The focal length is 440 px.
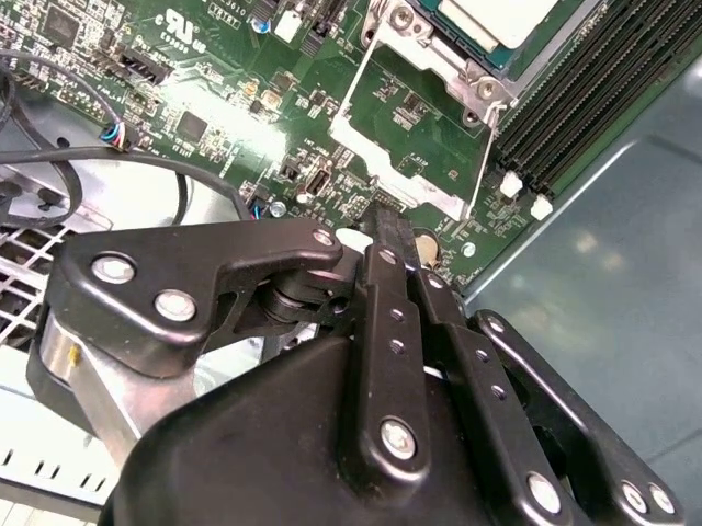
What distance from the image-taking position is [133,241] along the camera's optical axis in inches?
3.06

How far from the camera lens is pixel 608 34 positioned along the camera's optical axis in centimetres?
17.6

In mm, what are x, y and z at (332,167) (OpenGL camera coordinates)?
(-8, 44, -204)

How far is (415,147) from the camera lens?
0.200 metres

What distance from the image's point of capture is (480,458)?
7.2 centimetres

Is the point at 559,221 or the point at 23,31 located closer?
the point at 23,31

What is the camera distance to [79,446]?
0.178m

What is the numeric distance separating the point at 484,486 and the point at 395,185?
0.334 ft

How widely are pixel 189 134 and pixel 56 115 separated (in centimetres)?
6.4

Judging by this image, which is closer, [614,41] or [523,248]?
[614,41]

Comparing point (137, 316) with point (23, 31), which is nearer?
point (137, 316)

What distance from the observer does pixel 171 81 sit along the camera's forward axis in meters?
0.181

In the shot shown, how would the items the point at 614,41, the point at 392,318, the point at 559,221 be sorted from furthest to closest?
the point at 559,221 > the point at 614,41 > the point at 392,318

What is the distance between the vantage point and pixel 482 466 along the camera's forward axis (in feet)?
0.233

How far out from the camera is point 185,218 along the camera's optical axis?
0.230 metres

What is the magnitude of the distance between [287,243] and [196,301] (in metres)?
0.035

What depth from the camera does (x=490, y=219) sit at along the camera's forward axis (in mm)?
222

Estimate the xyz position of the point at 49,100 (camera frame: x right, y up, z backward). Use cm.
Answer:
(-13.5, 7.3, -19.4)

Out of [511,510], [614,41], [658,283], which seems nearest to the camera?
[511,510]

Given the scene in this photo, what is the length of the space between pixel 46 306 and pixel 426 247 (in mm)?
177

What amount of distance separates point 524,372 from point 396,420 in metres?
0.056

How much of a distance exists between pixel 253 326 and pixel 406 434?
5.3 cm

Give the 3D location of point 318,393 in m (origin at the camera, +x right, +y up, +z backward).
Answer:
(-0.005, -0.022, -0.072)
